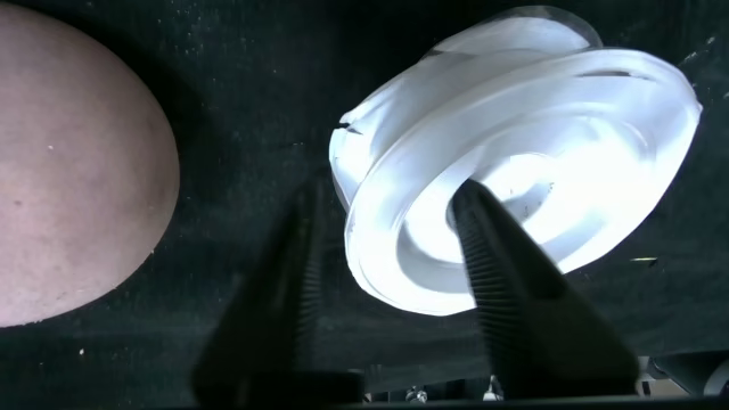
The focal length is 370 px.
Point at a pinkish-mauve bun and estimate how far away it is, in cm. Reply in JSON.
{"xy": [68, 171], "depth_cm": 6.5}
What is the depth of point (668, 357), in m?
0.417
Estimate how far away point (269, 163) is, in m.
0.122
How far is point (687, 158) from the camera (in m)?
0.157
